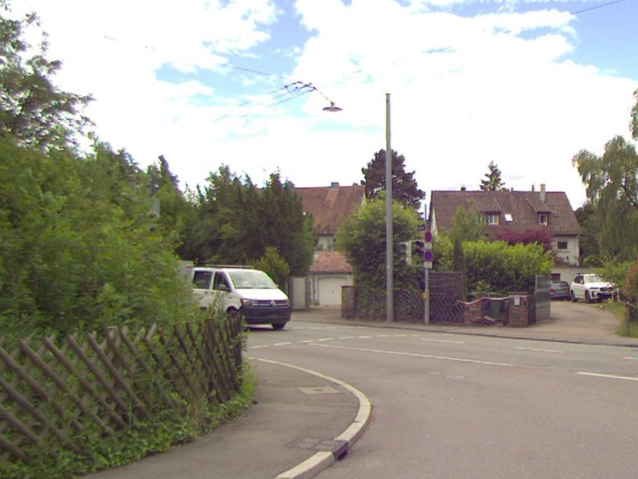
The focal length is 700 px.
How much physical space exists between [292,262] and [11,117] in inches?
970

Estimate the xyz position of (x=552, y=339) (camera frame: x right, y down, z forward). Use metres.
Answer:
(6.35, 2.59, 18.15)

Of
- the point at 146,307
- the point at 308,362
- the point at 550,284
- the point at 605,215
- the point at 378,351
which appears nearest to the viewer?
the point at 146,307

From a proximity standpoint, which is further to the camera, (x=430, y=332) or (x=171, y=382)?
(x=430, y=332)

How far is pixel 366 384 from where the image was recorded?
10693 millimetres

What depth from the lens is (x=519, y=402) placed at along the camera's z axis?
8836mm

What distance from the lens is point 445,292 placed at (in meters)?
25.4

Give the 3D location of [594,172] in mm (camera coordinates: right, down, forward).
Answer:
(21011, -5040, 51167)

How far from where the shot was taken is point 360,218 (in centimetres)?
2814

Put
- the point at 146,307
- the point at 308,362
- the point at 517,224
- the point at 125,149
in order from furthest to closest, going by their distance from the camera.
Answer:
the point at 517,224
the point at 125,149
the point at 308,362
the point at 146,307

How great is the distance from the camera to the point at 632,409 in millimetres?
8100

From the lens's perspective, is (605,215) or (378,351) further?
(605,215)

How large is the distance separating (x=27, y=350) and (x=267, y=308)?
15948 mm

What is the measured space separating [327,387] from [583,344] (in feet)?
30.0

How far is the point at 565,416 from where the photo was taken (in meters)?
7.78

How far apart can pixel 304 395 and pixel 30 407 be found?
4.09 m

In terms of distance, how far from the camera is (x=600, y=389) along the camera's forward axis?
9.64 metres

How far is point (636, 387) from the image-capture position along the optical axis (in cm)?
973

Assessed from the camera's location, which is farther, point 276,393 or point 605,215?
point 605,215

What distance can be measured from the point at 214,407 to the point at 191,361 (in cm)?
60

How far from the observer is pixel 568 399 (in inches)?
350

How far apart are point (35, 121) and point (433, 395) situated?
37.2 feet

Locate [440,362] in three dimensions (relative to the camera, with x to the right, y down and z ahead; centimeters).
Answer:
(233, 227, 1316)
